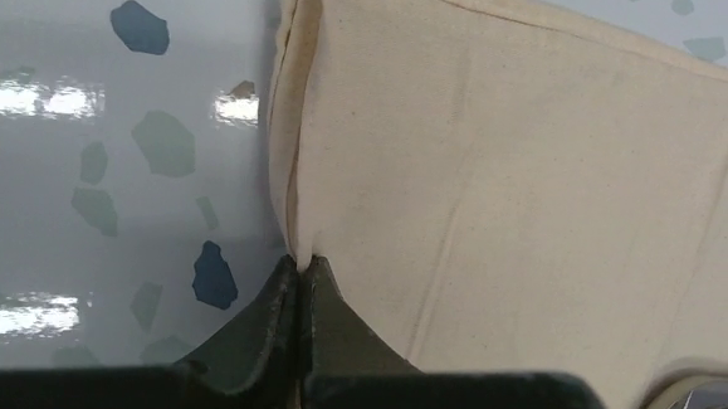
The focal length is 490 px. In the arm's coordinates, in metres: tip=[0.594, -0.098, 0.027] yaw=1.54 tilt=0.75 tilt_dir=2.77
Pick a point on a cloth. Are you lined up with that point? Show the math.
Cloth: at (499, 162)
Going straight down, the gripper lands at: (302, 256)
Gap right in the picture ~ 0.070 m
Gap up in the picture ~ 0.028 m
Picture right, in the arm's axes = (cos(yaw), sin(yaw)) = (cos(1.54), sin(1.54)) = (0.031, 1.000)
Picture up, in the arm's axes = (-sin(yaw), cos(yaw)) = (-1.000, 0.031)
Move = gap right * picture right + gap up * picture up = 0.070 * (0.031, 1.000) + 0.028 * (-1.000, 0.031) = (-0.026, 0.071) m
New position = tip + move = (0.594, -0.098) + (-0.026, 0.071) = (0.568, -0.027) m
Length of the move = sqrt((-0.026)**2 + 0.071**2) = 0.076 m
Lined up (within 0.02 m)? 0.076 >= 0.02, so no
